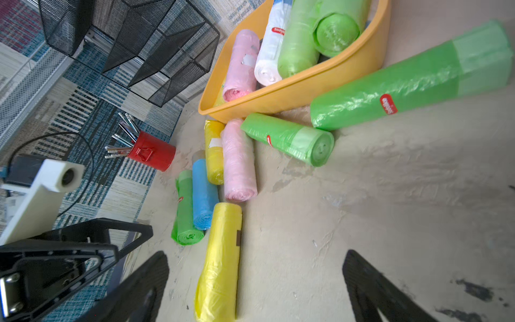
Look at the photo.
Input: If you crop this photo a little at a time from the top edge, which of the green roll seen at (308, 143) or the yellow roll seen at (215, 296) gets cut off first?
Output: the green roll
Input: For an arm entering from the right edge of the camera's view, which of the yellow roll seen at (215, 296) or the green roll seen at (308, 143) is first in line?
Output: the green roll
